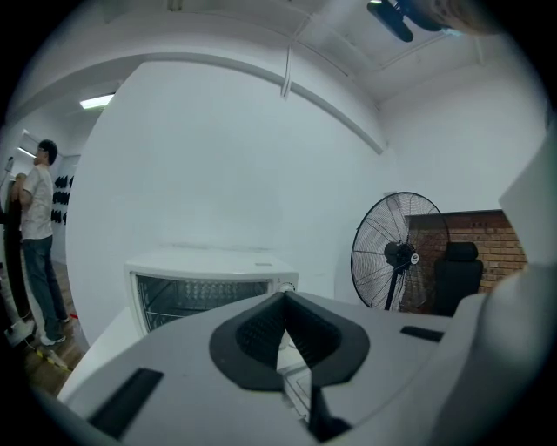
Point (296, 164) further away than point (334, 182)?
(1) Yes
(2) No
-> (2) No
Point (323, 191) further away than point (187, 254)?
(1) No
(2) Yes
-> (2) Yes
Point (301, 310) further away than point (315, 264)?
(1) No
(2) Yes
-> (1) No
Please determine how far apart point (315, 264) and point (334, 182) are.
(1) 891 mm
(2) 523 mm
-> (2) 523 mm
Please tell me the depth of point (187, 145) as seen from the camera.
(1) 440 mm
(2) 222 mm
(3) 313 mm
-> (1) 440 mm
